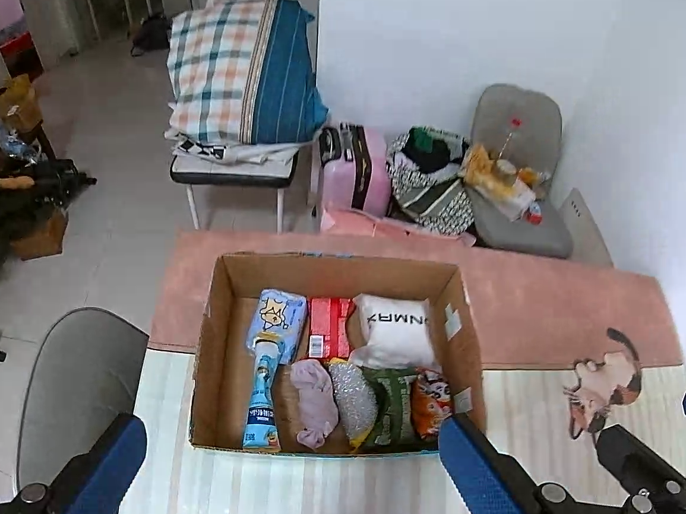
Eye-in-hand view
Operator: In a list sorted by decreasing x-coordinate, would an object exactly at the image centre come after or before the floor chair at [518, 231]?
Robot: After.
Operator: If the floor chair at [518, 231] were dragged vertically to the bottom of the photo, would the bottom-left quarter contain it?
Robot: No.
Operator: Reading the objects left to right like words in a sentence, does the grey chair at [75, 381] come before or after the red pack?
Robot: Before.
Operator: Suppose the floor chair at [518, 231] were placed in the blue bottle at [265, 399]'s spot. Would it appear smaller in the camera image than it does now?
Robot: No.
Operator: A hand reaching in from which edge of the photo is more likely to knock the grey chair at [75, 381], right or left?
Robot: Left.
